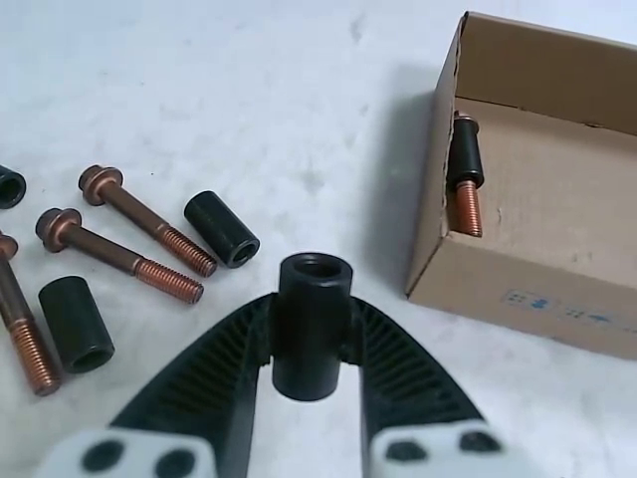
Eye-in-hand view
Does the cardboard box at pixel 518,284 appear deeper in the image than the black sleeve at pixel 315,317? yes
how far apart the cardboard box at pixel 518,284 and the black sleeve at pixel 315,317 74mm
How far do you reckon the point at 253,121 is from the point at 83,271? 110mm
